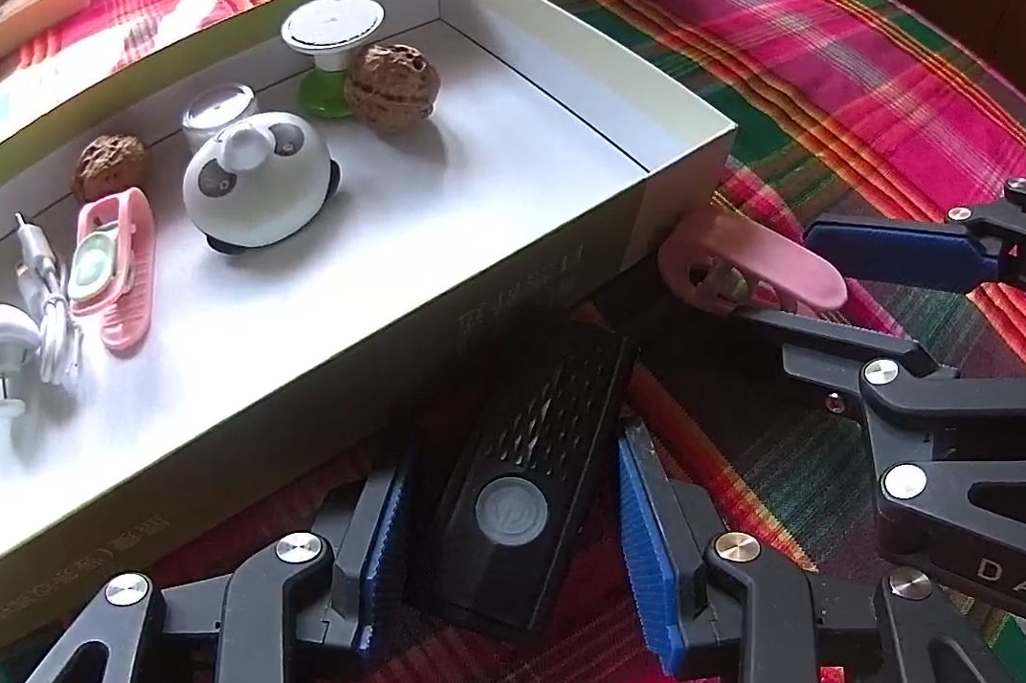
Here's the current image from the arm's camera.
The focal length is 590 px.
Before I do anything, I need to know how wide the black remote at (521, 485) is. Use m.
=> 0.026 metres
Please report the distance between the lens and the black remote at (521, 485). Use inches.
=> 4.0 inches
